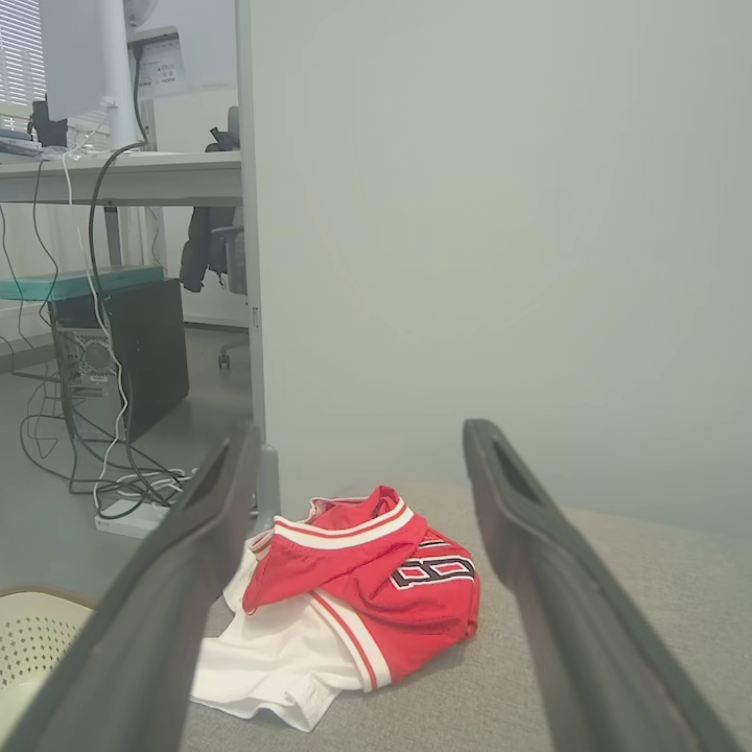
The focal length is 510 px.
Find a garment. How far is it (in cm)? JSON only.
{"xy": [353, 576], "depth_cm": 35.1}
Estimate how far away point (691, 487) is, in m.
0.747
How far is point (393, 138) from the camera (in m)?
0.769
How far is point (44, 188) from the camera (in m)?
1.106
